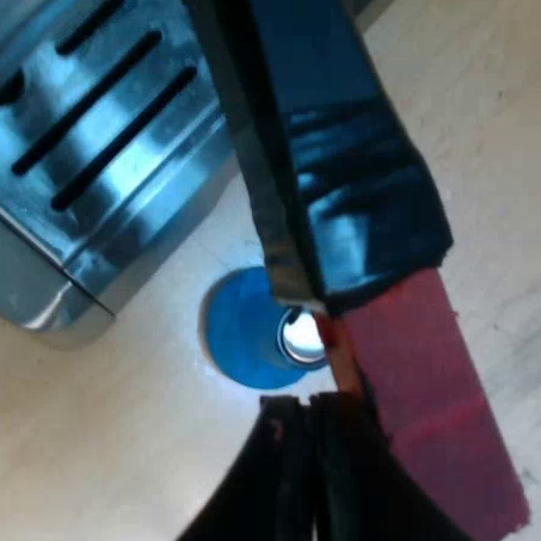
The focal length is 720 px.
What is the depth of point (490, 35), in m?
0.34
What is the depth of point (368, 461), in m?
0.09
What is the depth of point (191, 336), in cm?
29.6
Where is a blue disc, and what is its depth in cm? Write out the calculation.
Location: (243, 315)
Edges: (229, 275), (267, 388)
Span in the image = √((267 - 229)² + (388 - 275)²) = 119 px
Physical span ≈ 4.9 cm
Distance = focal length × physical span / span in the image = 720 × 4.9 / 119 = 29.6 cm
